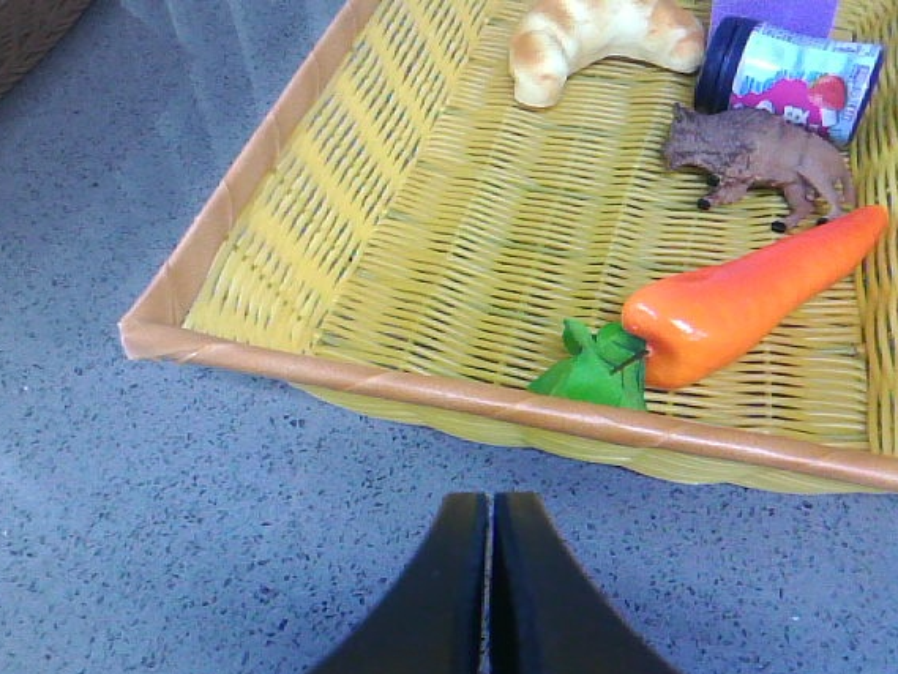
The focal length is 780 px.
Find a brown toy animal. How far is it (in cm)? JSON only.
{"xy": [748, 146], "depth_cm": 35.6}
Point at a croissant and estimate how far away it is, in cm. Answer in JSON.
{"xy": [562, 35], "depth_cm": 40.7}
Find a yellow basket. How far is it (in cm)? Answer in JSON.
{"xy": [396, 245], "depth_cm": 35.6}
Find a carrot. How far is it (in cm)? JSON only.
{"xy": [703, 316], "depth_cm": 28.4}
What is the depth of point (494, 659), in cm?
10.1
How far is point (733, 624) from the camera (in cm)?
26.2
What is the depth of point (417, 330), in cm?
32.5
